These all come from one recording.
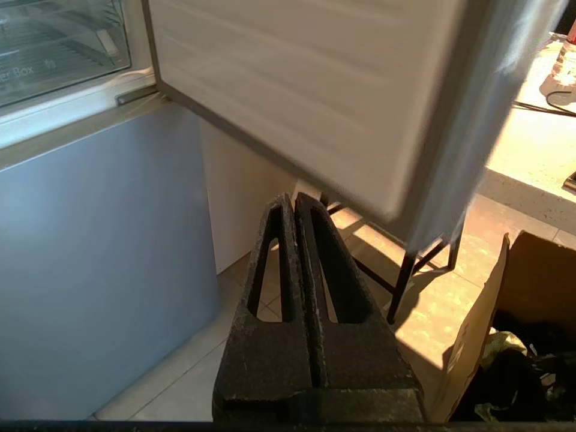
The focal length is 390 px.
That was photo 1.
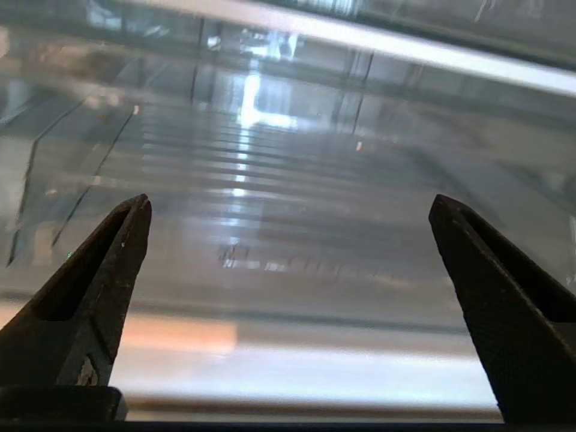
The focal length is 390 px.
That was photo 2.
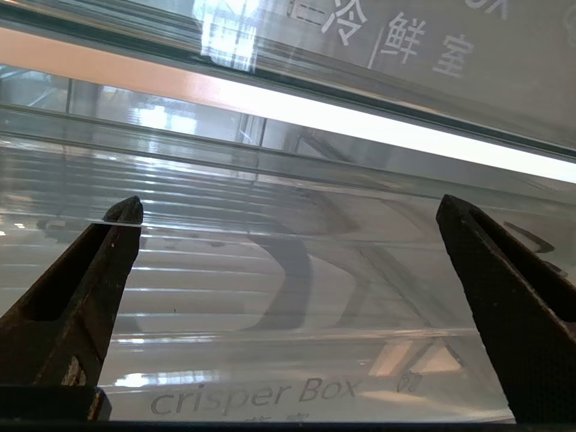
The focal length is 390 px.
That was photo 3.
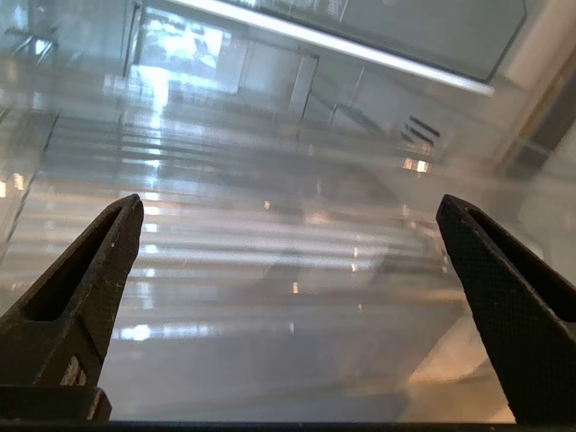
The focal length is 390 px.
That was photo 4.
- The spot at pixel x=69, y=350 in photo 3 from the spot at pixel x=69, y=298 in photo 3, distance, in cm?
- 1.5 centimeters
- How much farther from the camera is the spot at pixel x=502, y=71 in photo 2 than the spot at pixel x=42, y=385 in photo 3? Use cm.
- 9.9 centimeters
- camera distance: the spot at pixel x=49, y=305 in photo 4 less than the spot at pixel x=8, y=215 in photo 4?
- yep
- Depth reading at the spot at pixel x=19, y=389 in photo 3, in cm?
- 5.3 centimeters
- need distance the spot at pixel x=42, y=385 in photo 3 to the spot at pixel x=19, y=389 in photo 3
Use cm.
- 0.6 centimeters
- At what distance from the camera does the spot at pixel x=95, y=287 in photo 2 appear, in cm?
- 7.9 centimeters
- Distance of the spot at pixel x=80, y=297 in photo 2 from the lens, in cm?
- 8.3 centimeters
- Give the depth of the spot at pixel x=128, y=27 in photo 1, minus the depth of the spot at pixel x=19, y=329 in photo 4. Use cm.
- 59.8 centimeters
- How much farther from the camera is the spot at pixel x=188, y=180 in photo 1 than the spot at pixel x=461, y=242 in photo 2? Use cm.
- 73.1 centimeters
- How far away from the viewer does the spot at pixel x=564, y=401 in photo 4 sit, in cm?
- 7.5 centimeters
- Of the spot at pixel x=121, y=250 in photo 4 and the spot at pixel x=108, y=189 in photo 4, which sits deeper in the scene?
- the spot at pixel x=108, y=189 in photo 4
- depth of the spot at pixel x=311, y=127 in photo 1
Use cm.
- 50.4 centimeters
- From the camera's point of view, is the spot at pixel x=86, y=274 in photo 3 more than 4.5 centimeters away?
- yep
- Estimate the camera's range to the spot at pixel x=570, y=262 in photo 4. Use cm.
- 31.9 centimeters
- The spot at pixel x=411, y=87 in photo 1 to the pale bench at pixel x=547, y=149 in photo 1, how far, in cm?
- 27.1 centimeters
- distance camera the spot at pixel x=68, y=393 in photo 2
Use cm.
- 5.5 centimeters
